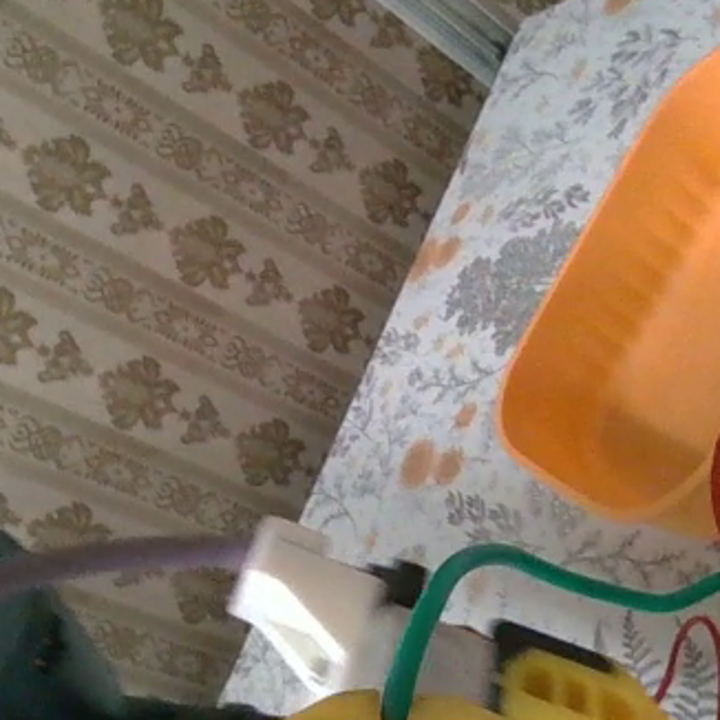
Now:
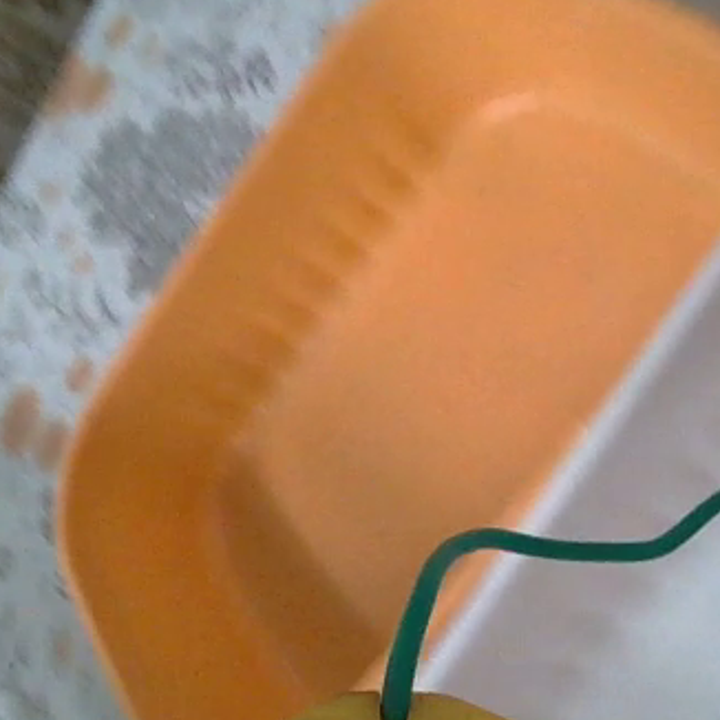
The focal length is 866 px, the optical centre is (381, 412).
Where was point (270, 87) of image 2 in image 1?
[587, 200]
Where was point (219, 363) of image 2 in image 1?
[591, 334]
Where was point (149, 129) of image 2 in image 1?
[496, 257]
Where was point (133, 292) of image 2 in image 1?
[500, 351]
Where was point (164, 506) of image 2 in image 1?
[562, 435]
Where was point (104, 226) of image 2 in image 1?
[470, 323]
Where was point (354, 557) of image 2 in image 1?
[709, 430]
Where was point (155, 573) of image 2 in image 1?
[566, 464]
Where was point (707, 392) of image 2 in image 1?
out of view
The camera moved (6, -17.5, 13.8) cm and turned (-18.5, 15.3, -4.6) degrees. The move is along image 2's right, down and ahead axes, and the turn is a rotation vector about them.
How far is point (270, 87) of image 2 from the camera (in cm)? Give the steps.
Same point in image 1: (587, 200)
Lens distortion: small
Corrected for the turn = (587, 200) rotated by (18.5, -15.3, 4.6) degrees = (392, -112)
Parallax in y = -112 - 87 = -199 px
Pixels from centre = -112 - 412 = -524 px
Depth = (focal length * move down - pixels from centre * move ahead) / parallax = (866 * (-17.5) - (-524) * 13.8) / (-199) = (-15155 - (-7231.2)) / (-199) = -7923.8 / (-199) = 39.8 cm
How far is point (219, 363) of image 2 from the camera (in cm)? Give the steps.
Same point in image 1: (591, 334)
Lens distortion: small
Corrected for the turn = (591, 334) rotated by (18.5, -15.3, 4.6) degrees = (379, 48)
Parallax in y = 48 - 363 = -315 px
Pixels from centre = 48 - 412 = -364 px
Depth = (focal length * move down - pixels from centre * move ahead) / parallax = (866 * (-17.5) - (-364) * 13.8) / (-315) = (-15155 - (-5023.2)) / (-315) = -10131.8 / (-315) = 32.2 cm
